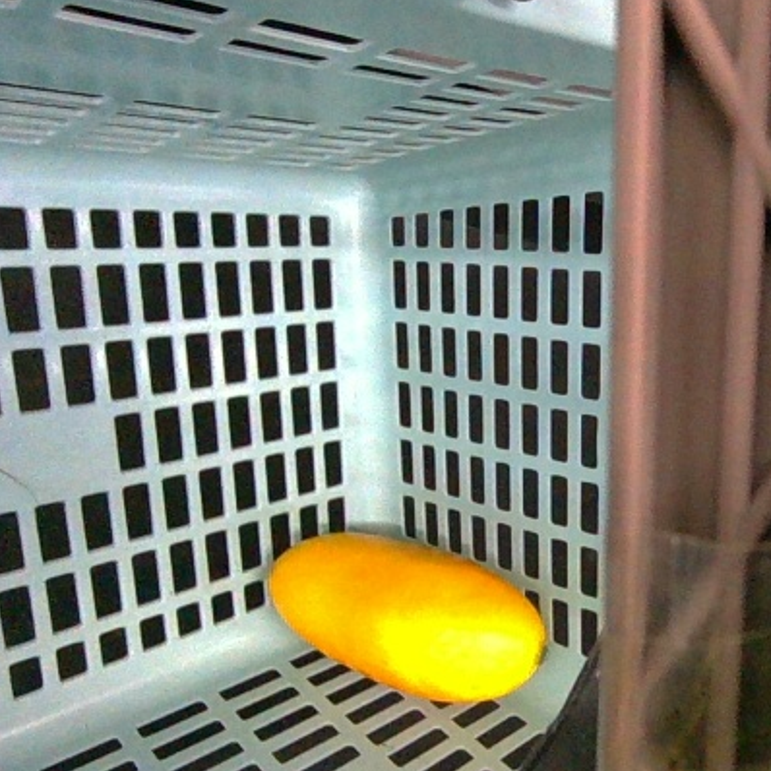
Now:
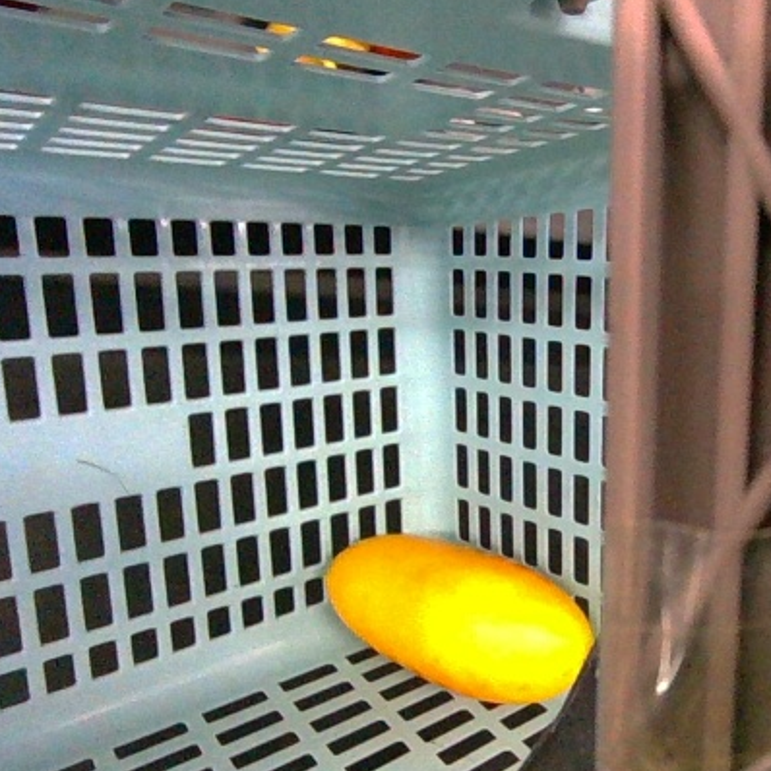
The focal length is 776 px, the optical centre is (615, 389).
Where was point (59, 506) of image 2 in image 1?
out of view
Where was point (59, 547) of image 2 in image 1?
out of view
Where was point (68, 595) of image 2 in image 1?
out of view
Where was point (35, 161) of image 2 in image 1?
out of view
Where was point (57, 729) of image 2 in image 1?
out of view
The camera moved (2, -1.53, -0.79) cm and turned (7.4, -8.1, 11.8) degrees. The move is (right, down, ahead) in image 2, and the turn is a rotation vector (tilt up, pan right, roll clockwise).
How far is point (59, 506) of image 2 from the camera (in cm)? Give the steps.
Same point in image 1: out of view, so can't triangulate
Estimated depth ≈ 27.9 cm
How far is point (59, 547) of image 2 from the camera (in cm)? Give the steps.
Same point in image 1: out of view, so can't triangulate
Estimated depth ≈ 28.1 cm
